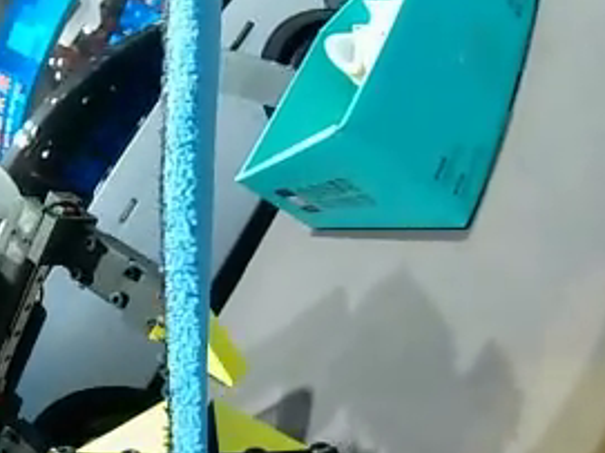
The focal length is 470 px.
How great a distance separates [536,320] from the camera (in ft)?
0.87

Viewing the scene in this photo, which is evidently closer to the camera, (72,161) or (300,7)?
(72,161)

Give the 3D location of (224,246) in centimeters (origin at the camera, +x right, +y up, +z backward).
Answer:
(-44.2, -11.3, -266.2)

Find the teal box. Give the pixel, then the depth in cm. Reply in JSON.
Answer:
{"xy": [407, 88], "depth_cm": 35.9}

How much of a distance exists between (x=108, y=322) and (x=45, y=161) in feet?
3.23

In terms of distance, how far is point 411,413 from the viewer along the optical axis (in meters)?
0.32

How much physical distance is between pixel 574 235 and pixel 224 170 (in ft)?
8.13

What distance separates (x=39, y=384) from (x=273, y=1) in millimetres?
2703

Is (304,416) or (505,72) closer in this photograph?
(505,72)

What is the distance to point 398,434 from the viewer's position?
31.5cm

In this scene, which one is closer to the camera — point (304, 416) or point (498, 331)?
point (498, 331)

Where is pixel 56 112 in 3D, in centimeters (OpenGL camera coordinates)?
(-134.8, 65.6, -234.1)

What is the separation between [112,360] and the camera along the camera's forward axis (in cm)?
239.8

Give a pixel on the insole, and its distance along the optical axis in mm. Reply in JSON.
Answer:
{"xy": [190, 168], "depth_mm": 73}

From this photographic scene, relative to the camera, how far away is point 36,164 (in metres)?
2.34

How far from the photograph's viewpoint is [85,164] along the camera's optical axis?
2.46 meters

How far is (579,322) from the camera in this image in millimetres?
235

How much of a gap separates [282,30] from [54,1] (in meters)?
4.94

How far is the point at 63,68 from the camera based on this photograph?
599.7 centimetres
